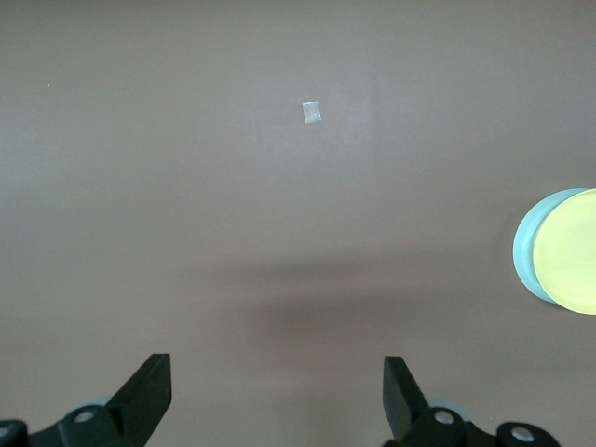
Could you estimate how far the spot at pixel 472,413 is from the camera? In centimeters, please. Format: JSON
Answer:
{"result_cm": 57.7}
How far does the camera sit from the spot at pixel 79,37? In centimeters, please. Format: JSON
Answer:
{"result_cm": 55.0}
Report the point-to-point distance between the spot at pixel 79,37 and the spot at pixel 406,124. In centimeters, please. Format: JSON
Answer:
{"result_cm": 51.6}
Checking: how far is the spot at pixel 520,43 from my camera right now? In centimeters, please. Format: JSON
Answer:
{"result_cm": 50.7}
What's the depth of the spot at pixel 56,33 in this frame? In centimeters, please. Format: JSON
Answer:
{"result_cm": 55.2}
